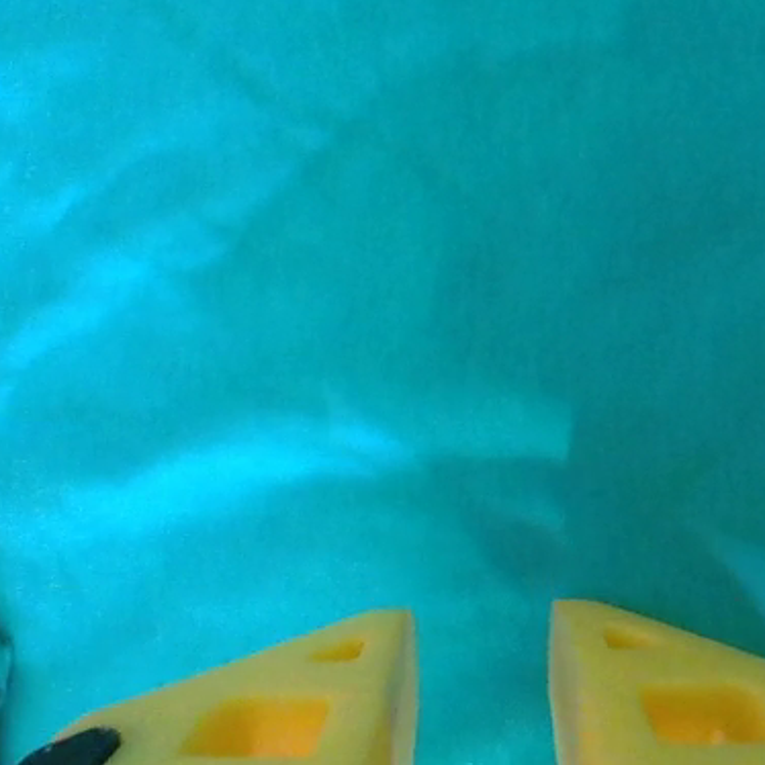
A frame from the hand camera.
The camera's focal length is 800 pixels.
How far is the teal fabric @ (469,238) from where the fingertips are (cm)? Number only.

4.8

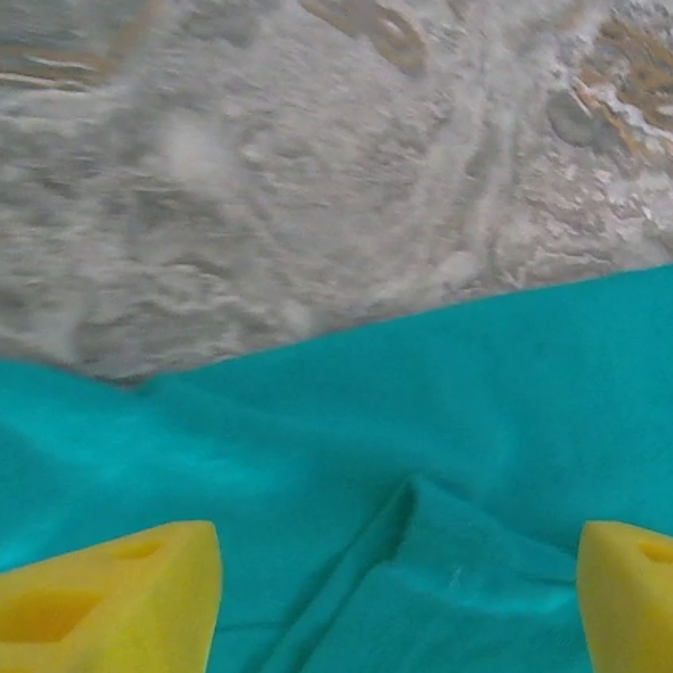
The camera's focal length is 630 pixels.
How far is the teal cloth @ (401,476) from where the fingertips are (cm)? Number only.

4.2

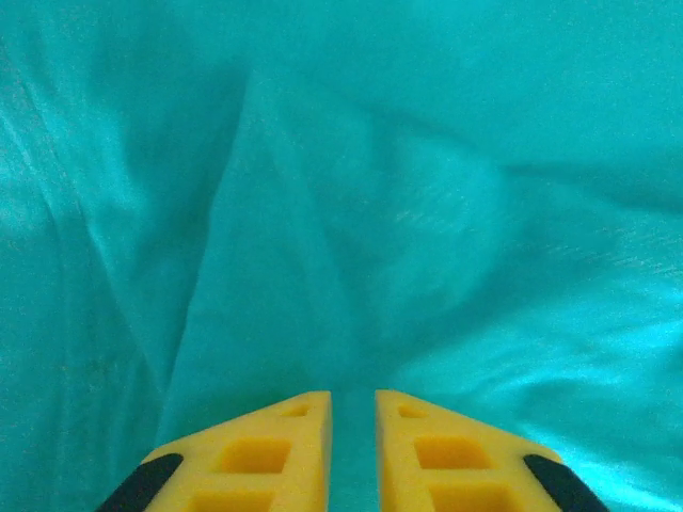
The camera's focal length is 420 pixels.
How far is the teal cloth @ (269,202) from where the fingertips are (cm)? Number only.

5.1

